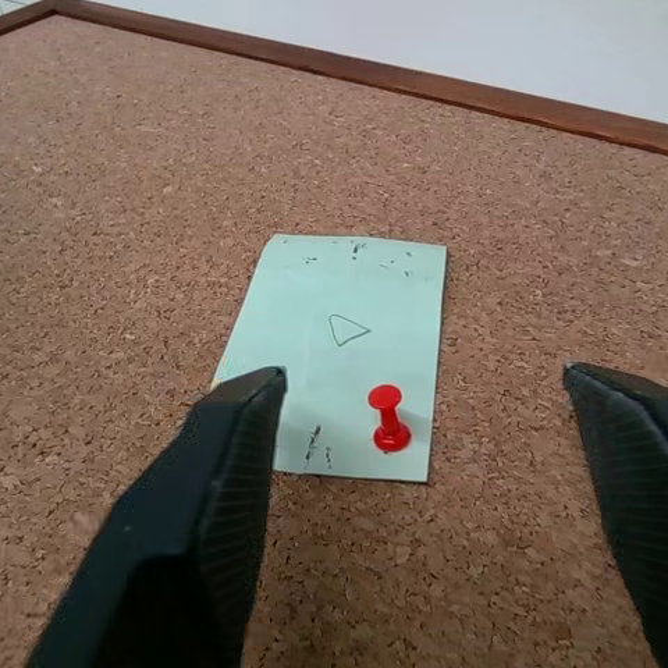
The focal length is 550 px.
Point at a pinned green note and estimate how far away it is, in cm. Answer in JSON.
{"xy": [337, 354], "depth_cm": 13.0}
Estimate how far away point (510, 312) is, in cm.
13.9
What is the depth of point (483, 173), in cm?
18.1
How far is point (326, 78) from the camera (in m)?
0.233
